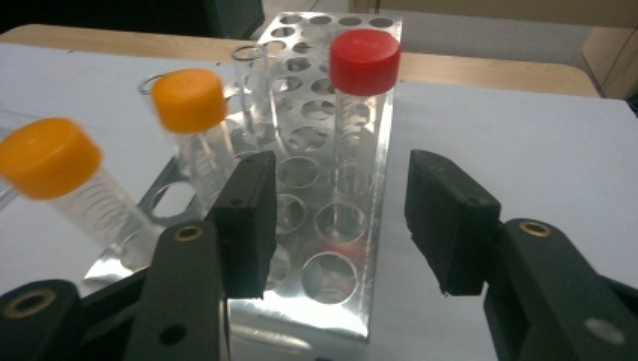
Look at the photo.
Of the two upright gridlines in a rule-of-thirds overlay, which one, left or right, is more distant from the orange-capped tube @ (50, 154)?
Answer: right
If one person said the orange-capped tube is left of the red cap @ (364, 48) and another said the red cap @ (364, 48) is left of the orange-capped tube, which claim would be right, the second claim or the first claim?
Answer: the first claim
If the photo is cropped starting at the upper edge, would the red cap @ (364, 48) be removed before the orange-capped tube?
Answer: yes
